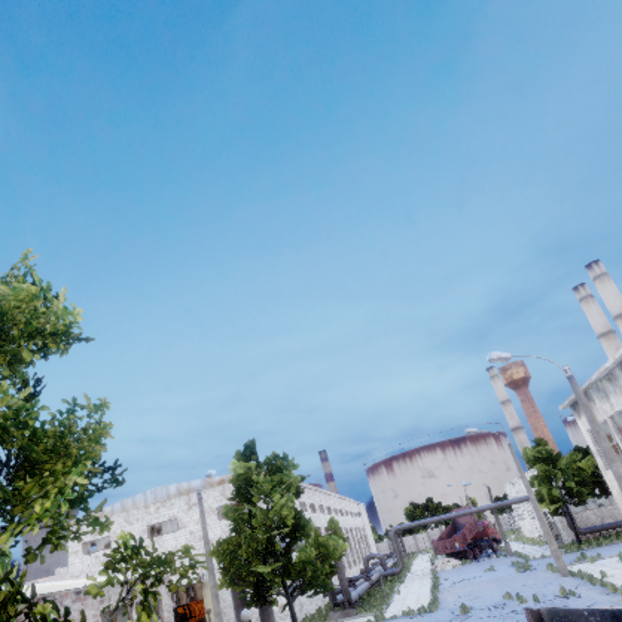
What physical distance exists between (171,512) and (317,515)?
63.6 ft

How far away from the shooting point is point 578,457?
4612cm

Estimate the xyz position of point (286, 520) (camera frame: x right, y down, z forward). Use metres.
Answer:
(-1.00, 7.94, 17.08)

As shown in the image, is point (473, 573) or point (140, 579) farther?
point (473, 573)

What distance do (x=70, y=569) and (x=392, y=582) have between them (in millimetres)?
29318

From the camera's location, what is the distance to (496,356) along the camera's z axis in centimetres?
1996

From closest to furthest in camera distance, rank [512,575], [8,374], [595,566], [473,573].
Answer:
1. [8,374]
2. [595,566]
3. [512,575]
4. [473,573]

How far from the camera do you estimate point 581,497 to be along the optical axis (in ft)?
147

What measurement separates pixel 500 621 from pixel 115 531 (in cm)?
2996

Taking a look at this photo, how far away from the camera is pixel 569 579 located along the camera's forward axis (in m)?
28.9

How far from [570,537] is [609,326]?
1453 inches

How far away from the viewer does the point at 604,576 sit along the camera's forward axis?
26.9m

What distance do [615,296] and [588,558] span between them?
45717 mm

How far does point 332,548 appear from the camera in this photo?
17215mm

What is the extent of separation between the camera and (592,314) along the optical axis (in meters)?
76.6

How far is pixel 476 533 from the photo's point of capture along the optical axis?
60040 mm

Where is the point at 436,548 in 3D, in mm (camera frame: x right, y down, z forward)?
(14374, 28299, 55283)

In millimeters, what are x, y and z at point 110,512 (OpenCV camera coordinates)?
(-17273, 17489, 37457)

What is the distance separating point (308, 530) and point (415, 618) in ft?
43.8

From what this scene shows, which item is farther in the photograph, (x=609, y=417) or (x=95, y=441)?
(x=609, y=417)

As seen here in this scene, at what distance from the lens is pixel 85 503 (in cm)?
631

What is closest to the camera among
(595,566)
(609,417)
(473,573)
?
(609,417)

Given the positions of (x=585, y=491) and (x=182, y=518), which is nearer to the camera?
(x=182, y=518)
